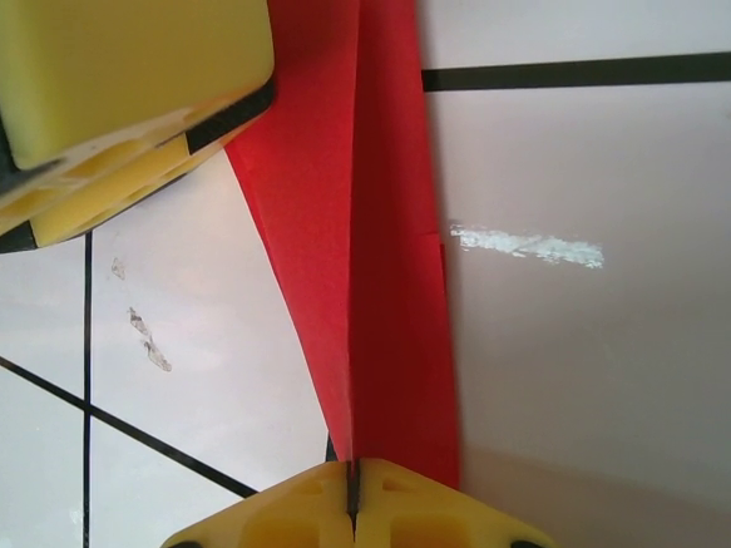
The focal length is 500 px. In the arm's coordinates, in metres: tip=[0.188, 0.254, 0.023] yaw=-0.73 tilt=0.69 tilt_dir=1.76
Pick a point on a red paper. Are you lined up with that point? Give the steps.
Red paper: pixel (334, 169)
Spot straight below the gripper: (391, 464)
Error right in the image: about -0.008 m
Error up in the image: about 0.061 m
Image right, in the arm's axes = (cos(yaw), sin(yaw)) = (cos(-0.73), sin(-0.73)) = (0.745, -0.667)
Image up, in the arm's axes = (-sin(yaw), cos(yaw)) = (0.667, 0.745)
Move = error right * image right + error up * image up = -0.008 * (0.745, -0.667) + 0.061 * (0.667, 0.745) = (0.035, 0.051) m
Goal = tip + move = (0.188, 0.254) + (0.035, 0.051) = (0.223, 0.305) m
Length of the move = sqrt(0.035^2 + 0.051^2) = 0.062 m
Lined up (within 0.02 m)? 0.062 >= 0.02, so no
